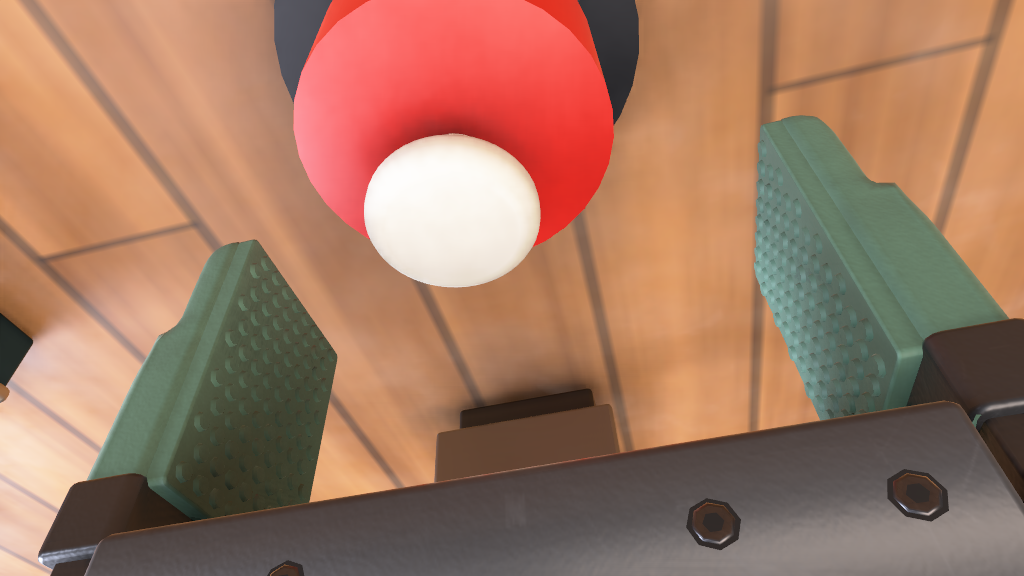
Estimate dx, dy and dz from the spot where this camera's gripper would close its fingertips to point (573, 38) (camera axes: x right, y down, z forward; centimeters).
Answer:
(1.0, -4.0, -1.2)

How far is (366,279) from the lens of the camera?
229mm

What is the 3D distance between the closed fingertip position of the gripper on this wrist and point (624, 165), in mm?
82

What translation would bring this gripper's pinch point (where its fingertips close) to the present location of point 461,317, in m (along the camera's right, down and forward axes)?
(-0.020, 0.018, 0.114)

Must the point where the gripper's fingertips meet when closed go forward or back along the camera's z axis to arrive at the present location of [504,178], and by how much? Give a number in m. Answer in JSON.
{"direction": "back", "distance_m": 0.023}

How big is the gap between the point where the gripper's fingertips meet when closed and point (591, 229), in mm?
90

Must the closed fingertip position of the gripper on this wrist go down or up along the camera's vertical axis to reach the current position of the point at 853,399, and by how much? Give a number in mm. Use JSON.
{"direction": "down", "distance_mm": 22}

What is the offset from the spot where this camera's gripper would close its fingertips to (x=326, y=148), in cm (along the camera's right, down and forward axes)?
(-3.9, -2.2, 0.1)

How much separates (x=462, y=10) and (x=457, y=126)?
22 millimetres

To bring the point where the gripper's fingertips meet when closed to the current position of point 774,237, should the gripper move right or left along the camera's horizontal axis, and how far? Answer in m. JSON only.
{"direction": "right", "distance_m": 0.045}

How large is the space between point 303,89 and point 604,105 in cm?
5.9

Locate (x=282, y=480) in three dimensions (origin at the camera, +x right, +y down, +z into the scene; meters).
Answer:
(-0.042, 0.035, 0.117)

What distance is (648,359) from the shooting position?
26.8 cm

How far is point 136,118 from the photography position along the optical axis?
18.2cm

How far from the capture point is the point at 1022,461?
63mm

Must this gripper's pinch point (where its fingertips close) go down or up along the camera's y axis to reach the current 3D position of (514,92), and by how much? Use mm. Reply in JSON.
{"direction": "up", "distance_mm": 31}

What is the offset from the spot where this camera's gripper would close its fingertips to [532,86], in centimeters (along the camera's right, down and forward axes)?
(0.3, -3.2, -0.9)

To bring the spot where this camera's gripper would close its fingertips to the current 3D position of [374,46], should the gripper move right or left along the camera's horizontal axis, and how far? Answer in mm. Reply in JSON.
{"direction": "left", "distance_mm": 26}

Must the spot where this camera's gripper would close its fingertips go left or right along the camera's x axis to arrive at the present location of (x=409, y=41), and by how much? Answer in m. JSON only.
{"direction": "left", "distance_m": 0.020}
